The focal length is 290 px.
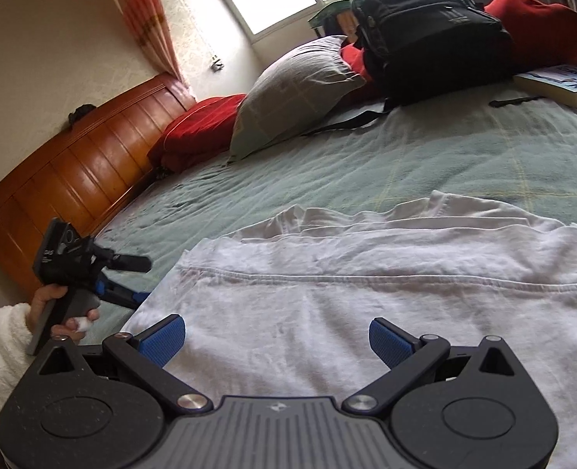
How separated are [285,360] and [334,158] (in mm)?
363

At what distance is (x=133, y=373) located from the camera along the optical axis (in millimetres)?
61

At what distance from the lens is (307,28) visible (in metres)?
2.024

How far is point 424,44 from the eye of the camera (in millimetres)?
406

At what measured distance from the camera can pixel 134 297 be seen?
345 mm

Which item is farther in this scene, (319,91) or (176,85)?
(176,85)

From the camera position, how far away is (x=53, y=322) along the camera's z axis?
0.249 meters

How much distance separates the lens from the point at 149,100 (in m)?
1.433

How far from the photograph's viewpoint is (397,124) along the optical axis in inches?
18.47

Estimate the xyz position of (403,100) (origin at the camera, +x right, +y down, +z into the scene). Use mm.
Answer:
(246, -289, 536)

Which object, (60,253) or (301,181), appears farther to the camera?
(301,181)

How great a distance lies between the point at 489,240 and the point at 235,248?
0.286m

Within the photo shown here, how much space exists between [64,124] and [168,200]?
0.967m

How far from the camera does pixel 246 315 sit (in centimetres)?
24.8

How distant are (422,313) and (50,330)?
1.252 ft

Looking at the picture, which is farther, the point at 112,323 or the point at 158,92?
the point at 158,92

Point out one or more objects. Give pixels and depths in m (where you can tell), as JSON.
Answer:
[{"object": "pillow", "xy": [292, 91], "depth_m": 0.691}, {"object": "book", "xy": [558, 83]}, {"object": "green bed cover", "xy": [423, 157], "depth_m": 0.331}]

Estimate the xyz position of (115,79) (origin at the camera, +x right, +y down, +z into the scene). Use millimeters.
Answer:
(-1011, -944, 1304)
